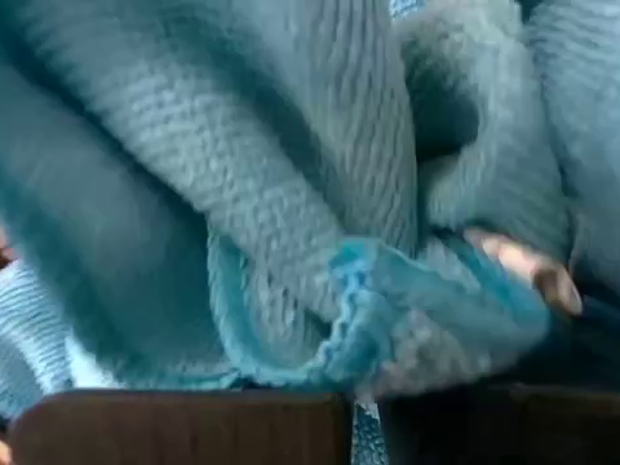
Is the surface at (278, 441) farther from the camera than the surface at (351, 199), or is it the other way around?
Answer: The surface at (351, 199)
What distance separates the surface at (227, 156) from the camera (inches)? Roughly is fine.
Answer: 3 in
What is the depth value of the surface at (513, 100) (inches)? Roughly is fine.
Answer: 3 in
